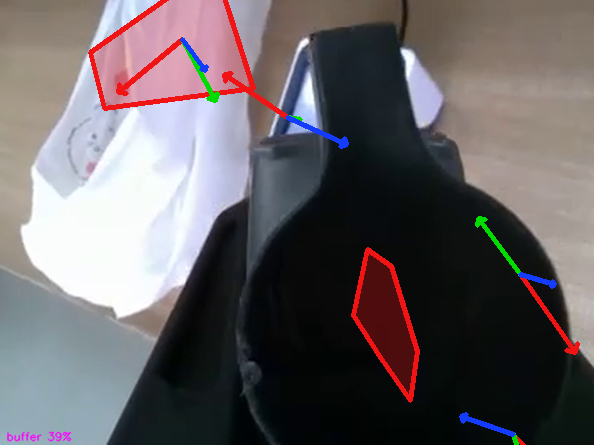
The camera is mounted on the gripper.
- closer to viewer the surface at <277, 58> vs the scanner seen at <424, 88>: the scanner seen at <424, 88>
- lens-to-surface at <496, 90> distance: 15 inches
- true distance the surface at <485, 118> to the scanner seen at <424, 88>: 2 inches
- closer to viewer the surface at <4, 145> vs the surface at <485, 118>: the surface at <485, 118>
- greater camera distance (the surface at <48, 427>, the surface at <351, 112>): the surface at <48, 427>
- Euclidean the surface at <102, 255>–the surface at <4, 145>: 13 inches
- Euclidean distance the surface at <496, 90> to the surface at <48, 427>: 58 inches
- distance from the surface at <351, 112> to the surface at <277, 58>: 17 inches
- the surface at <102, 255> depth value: 16 inches
